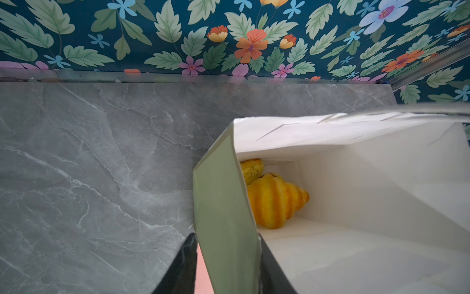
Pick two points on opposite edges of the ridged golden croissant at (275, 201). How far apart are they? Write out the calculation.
Actual span ~ 7.7 cm
Edge pixels: (255, 180), (291, 217)
Span in the image = sqrt((291 - 255)**2 + (217 - 180)**2) = 52 px
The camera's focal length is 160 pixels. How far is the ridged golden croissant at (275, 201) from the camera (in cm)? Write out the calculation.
Depth = focal length * actual span / span in the image = 160 * 7.7 / 52 = 23.7 cm
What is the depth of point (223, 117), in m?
0.386
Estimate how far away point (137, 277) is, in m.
0.283
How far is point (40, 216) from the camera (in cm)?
26.8
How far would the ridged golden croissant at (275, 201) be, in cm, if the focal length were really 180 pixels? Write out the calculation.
Depth = focal length * actual span / span in the image = 180 * 7.7 / 52 = 26.7 cm
